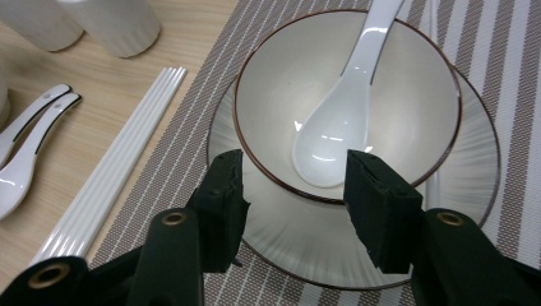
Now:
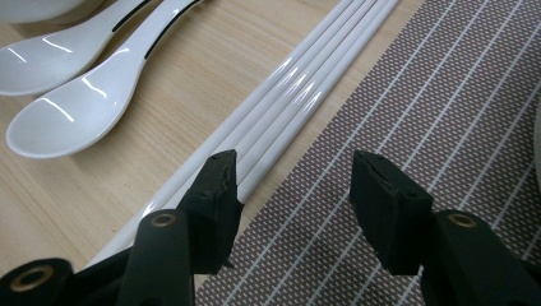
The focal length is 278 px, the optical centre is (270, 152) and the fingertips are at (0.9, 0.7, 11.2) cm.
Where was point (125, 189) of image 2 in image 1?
[37, 233]
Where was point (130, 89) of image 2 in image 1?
[30, 175]
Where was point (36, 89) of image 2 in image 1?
out of view
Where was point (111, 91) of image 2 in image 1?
[17, 179]
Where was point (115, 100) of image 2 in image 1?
[21, 184]
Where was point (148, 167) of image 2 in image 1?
[49, 217]
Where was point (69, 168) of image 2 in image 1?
out of view
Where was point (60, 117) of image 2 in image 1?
out of view
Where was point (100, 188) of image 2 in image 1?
[20, 238]
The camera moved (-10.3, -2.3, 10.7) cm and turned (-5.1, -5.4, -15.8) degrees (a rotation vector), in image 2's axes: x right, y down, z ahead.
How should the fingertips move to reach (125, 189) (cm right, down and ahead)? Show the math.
Same point in image 1: (37, 233)
Lens distortion: small
With the camera's turn undone = (37, 233) rotated by (5.1, 5.4, 15.8) degrees = (72, 145)
Parallax in x = 72 - 125 = -53 px
Pixels from centre = 72 - 270 = -198 px
Depth = (focal length * move right - pixels from centre * move ahead) / parallax = (278 * (-10.3) - (-198) * 10.7) / (-53) = (-2863.4 - (-2118.6)) / (-53) = -744.8 / (-53) = 14.1 cm
Right of the camera = (x - centre x) * depth / focal length = (125 - 270) * 14.1 / 278 = -7.4 cm
Down from the camera = (y - centre y) * depth / focal length = (189 - 152) * 14.1 / 278 = 1.9 cm
Offset = (right, down, depth) - fingertips = (-7.4, 1.9, 14.1) - (0.9, 0.7, 11.2) = (-8.3, 1.2, 2.9) cm
Is that point where the fingertips would close? no
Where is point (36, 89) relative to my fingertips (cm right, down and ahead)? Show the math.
Same point in image 1: out of view, so can't triangulate
Depth ≈ 13.9 cm
Right of the camera = (x - centre x) * depth / focal length = (36 - 270) * 13.9 / 278 = -11.7 cm
Down from the camera = (y - centre y) * depth / focal length = (89 - 152) * 13.9 / 278 = -3.2 cm
Offset = (right, down, depth) - fingertips = (-11.7, -3.2, 13.9) - (0.9, 0.7, 11.2) = (-12.6, -3.9, 2.7) cm
Is that point where the fingertips would close? no
